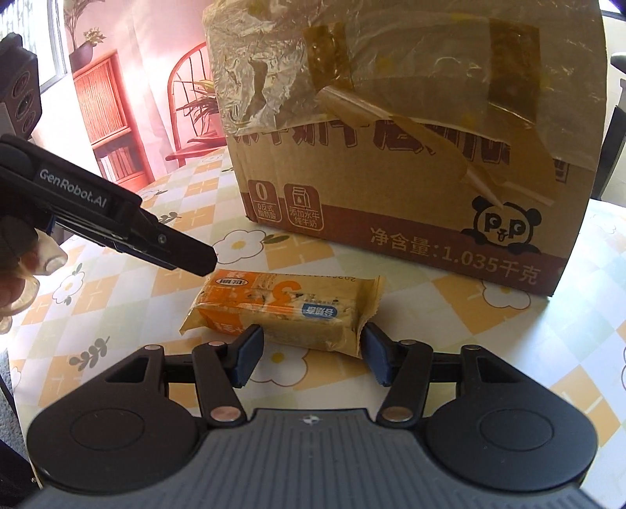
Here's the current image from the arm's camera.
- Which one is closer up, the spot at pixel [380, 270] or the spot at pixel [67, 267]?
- the spot at pixel [380, 270]
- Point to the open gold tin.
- no open gold tin in view
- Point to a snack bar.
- [286, 309]
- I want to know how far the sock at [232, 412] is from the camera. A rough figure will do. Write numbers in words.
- no sock visible
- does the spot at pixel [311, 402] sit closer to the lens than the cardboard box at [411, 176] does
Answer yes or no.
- yes
